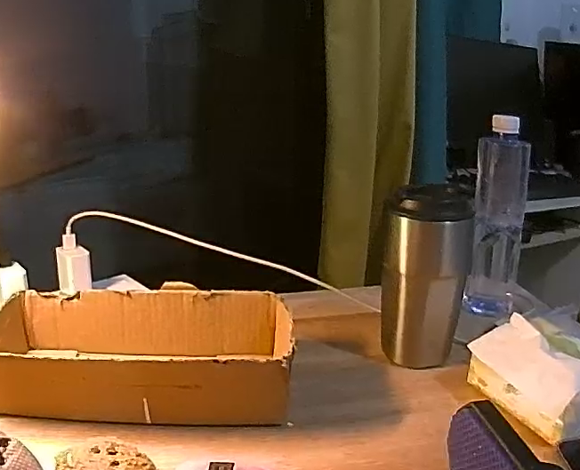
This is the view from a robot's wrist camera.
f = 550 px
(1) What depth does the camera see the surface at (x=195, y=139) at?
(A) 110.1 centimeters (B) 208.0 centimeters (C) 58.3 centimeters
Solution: A
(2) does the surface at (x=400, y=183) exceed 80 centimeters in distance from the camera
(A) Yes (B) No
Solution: A
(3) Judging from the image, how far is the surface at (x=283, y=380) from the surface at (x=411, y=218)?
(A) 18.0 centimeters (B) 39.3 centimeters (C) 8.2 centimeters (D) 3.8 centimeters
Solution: A
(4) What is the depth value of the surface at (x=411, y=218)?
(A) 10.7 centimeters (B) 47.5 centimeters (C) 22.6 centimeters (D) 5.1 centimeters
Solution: B
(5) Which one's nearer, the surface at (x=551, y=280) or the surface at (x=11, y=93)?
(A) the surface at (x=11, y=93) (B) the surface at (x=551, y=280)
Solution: A
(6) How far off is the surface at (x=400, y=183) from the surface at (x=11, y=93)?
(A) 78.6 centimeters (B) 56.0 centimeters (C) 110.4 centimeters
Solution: A
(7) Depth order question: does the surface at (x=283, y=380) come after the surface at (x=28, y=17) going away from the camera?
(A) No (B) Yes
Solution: A
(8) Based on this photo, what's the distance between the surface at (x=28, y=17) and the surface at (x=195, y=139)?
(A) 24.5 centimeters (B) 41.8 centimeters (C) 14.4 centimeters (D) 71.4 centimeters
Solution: B
